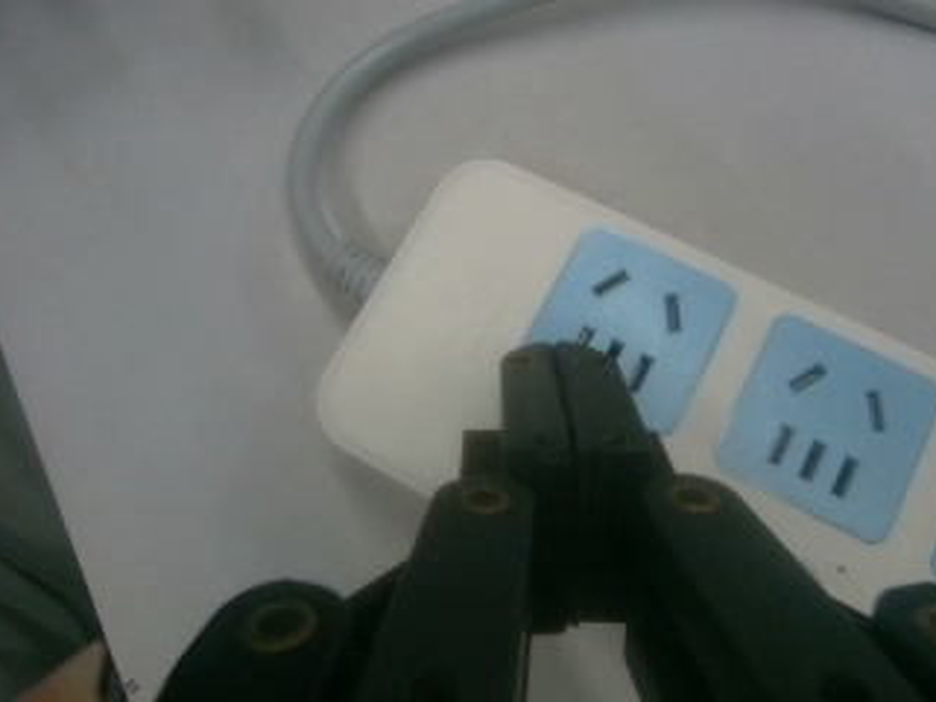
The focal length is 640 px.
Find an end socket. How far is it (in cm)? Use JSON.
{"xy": [627, 323], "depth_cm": 12.6}
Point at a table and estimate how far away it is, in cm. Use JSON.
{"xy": [141, 176], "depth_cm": 17.3}
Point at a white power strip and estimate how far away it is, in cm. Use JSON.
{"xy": [694, 425], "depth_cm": 12.1}
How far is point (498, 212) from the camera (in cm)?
13.4
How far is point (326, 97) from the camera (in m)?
0.164
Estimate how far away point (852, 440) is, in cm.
11.8
